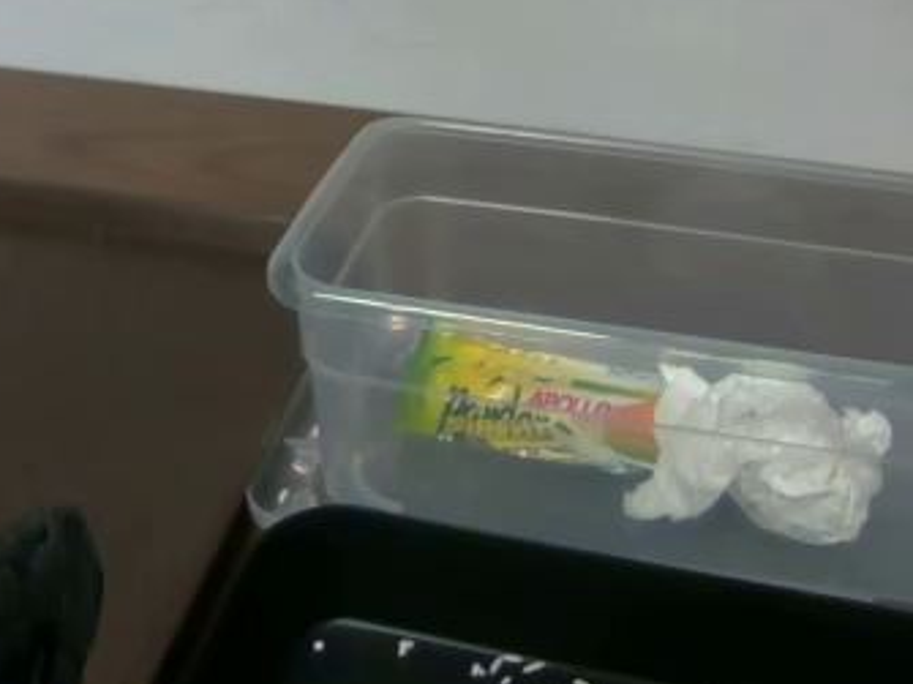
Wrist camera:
So is the white tissue seen at (756, 442) left of the fingers, or right of them?
Right
Robot, how far forward along the approach axis is the white tissue seen at (756, 442) from your fingertips? [millimetres] Roughly is fine. Write numbers in words.
One hundred forty-two millimetres
